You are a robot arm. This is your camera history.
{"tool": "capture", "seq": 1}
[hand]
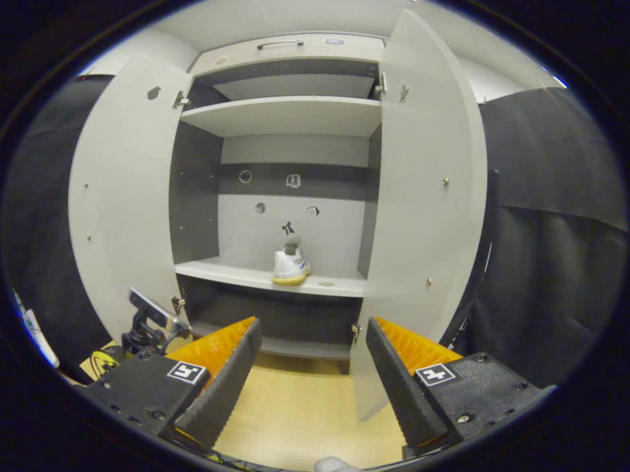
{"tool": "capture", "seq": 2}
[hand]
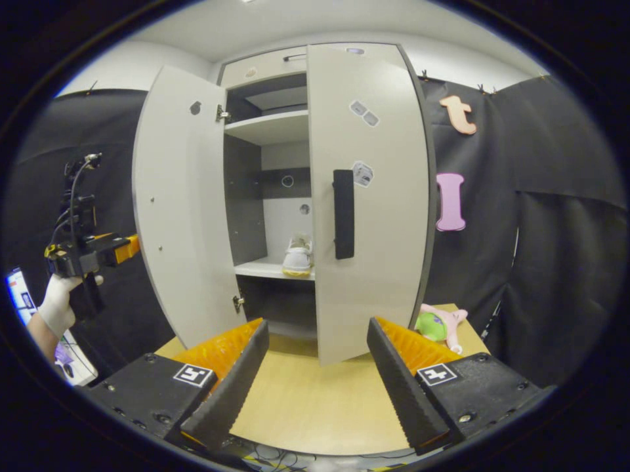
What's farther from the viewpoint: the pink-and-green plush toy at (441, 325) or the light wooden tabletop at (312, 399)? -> The pink-and-green plush toy is further away.
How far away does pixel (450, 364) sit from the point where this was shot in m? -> Estimated at 0.063 m.
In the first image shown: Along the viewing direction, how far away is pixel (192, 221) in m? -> Somewhere near 0.527 m.
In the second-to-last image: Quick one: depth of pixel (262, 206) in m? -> About 0.672 m.
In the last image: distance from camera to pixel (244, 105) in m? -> Close to 0.528 m.
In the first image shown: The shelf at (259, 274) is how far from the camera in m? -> Roughly 0.497 m from the viewpoint.
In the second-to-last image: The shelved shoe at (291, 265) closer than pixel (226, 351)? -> No
